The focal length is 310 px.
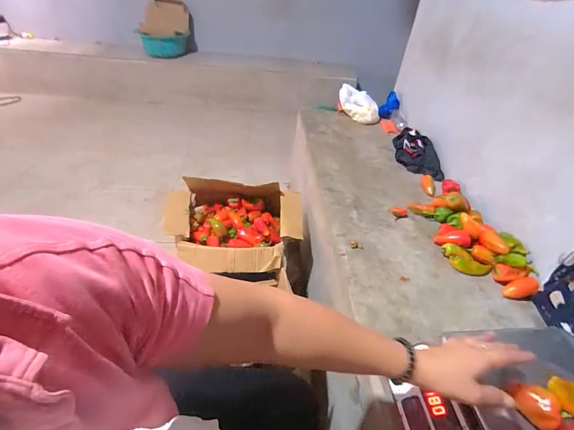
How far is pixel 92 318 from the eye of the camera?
0.619ft

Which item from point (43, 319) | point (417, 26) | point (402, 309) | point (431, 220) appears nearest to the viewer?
point (43, 319)

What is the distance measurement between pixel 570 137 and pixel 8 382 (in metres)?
0.893

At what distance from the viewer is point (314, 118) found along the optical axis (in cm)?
136.7

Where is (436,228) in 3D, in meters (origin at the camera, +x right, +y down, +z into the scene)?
(0.411, 0.037, 0.844)

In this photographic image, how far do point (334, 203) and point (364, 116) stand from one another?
0.644 m

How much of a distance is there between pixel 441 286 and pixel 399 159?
1.808ft

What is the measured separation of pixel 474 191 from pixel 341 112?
0.727 m

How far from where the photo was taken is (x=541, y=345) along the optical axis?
0.487 m

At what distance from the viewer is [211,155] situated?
208.2 cm

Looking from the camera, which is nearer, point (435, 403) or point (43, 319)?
point (43, 319)

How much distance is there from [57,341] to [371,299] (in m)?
0.584

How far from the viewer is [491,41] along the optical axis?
2.714 feet

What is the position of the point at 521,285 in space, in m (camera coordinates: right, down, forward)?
(0.522, 0.156, 0.681)

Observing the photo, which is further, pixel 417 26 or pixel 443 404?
pixel 417 26

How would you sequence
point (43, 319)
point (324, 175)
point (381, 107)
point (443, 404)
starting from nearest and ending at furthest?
point (43, 319) → point (443, 404) → point (324, 175) → point (381, 107)

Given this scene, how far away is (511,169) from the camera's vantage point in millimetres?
791

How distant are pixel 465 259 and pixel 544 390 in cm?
38.3

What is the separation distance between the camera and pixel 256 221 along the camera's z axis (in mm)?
1091

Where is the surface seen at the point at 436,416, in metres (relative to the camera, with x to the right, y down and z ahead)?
(0.215, 0.288, 0.442)

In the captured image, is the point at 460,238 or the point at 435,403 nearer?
the point at 435,403

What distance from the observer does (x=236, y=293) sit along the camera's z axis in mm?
327

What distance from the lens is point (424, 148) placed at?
42.25 inches
